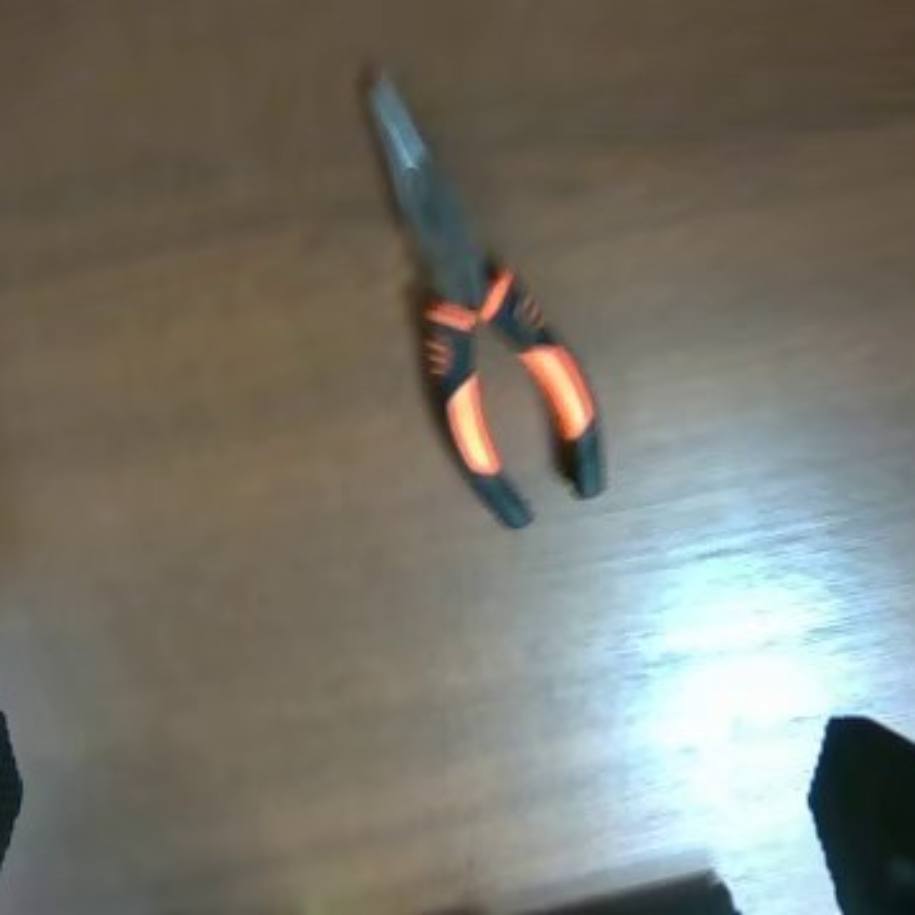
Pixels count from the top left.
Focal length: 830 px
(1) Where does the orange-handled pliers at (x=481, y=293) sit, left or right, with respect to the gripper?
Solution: right
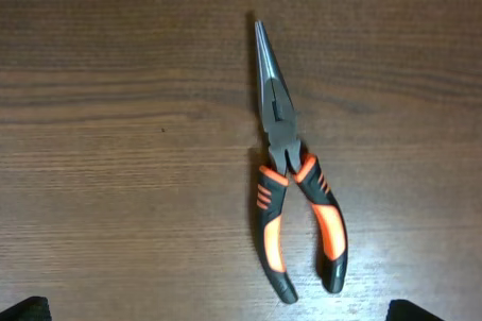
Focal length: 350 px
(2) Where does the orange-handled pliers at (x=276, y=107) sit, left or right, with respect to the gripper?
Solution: right
